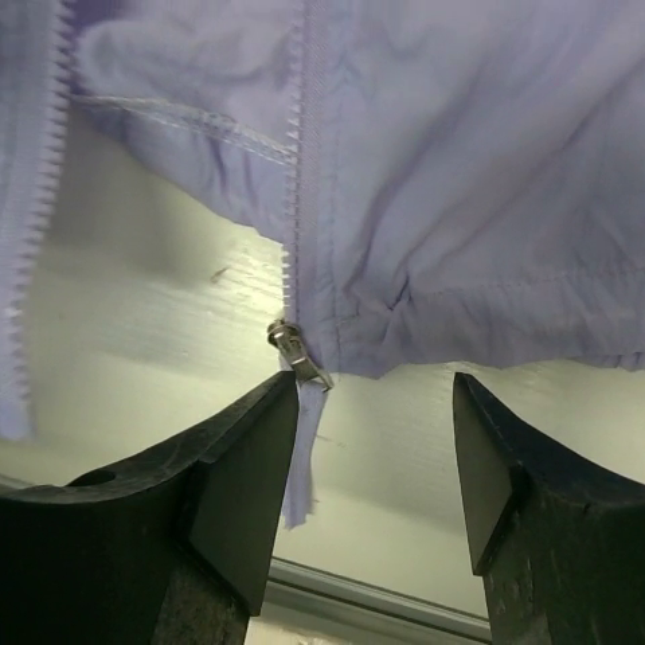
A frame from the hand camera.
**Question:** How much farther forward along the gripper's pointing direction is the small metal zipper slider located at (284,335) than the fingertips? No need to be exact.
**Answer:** The small metal zipper slider located at (284,335) is 0.02 metres ahead.

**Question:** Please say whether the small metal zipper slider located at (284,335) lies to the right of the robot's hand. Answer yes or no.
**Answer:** No.

